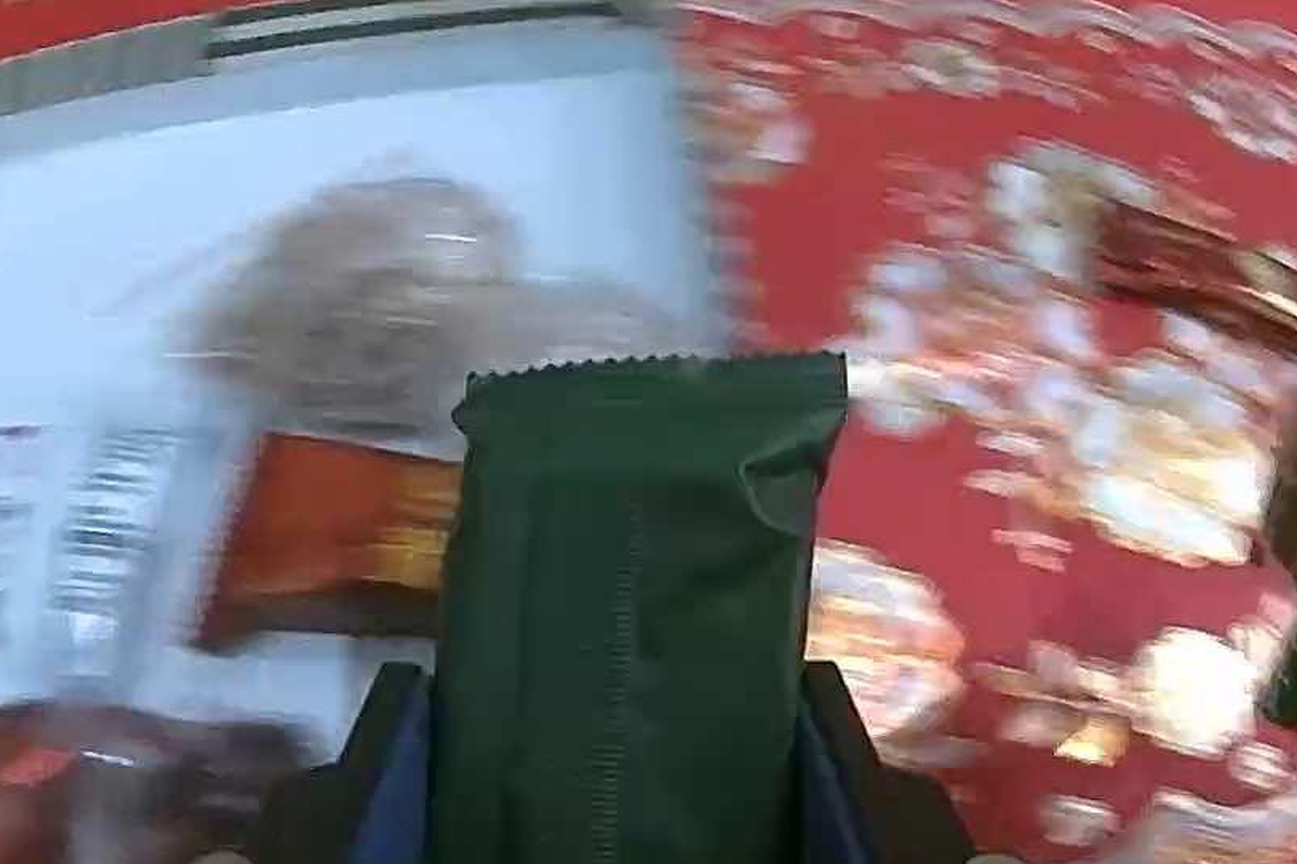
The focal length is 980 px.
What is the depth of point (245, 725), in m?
0.15
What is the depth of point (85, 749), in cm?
13.7
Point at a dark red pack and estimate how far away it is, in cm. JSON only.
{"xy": [59, 808], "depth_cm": 13.5}
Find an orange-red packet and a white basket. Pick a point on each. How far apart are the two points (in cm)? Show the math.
Orange-red packet: pixel (339, 528), depth ≈ 17.2 cm
White basket: pixel (299, 88), depth ≈ 25.5 cm
Gap in the image plane ≈ 12.0 cm
Depth gap = 25.5 − 17.2 = 8.3 cm
Distance = √(gap in the image plane² + depth gap²) = √(12.0² + 8.3²) = 14.6 cm
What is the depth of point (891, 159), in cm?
25.7
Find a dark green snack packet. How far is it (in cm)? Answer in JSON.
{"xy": [627, 712], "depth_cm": 10.9}
